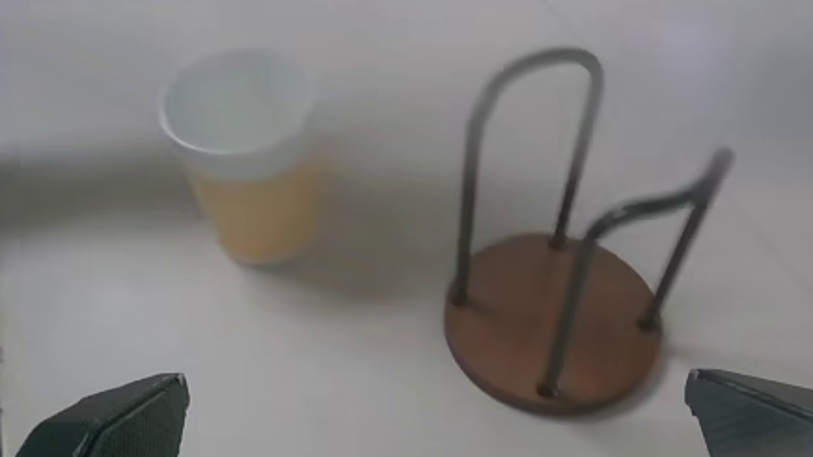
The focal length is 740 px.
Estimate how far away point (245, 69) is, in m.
0.352
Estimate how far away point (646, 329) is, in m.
0.346
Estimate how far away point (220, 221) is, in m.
0.359
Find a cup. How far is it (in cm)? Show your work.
Location: (239, 109)
Edge pixels: (213, 56), (307, 247)
Apparent size = sqrt((307 - 213)^2 + (247 - 56)^2) = 213 px
Actual size: about 10.3 cm
Distance = focal length * actual size / apparent size = 740 * 10.3 / 213 = 35.8 cm
